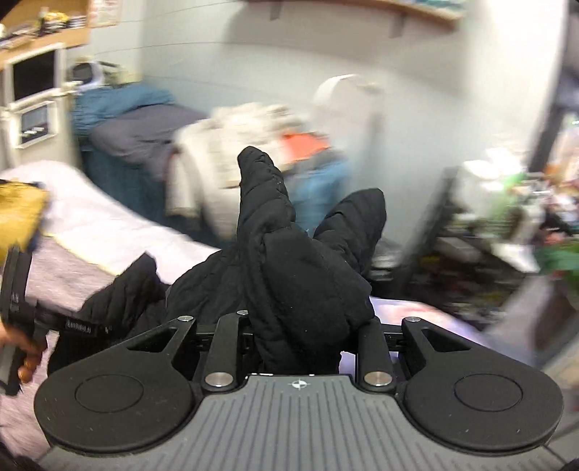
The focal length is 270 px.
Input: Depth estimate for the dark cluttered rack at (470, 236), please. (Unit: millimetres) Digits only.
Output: 631
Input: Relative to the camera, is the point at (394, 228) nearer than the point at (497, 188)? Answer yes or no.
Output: no
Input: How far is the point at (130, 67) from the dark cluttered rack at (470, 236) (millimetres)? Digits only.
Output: 2818
